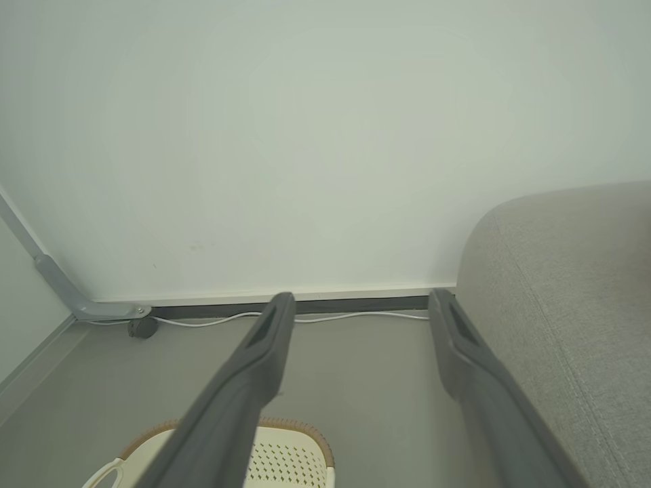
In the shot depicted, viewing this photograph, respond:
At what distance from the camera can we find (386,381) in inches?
24.87

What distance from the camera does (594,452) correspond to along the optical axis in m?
0.18

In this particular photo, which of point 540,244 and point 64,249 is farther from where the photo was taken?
point 64,249

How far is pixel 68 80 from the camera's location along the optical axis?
0.63 metres

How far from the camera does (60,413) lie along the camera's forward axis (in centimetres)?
72.5

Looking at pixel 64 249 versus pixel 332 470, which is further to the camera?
pixel 64 249

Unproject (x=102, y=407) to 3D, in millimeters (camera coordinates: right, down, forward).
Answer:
(-473, 347, 715)

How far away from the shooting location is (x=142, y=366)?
801mm

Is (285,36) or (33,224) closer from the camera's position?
(285,36)

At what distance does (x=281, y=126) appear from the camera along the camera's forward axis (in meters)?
0.61

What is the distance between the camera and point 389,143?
59.8cm

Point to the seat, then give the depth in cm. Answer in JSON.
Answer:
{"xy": [567, 306], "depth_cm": 26.8}

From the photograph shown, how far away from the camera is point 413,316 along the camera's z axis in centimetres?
76.8

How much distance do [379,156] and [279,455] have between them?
1.682ft

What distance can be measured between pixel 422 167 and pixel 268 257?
391 mm

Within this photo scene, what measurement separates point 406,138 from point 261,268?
1.440ft

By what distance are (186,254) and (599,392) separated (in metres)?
0.81

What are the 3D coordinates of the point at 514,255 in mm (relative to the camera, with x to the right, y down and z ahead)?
(215, 13, 363)
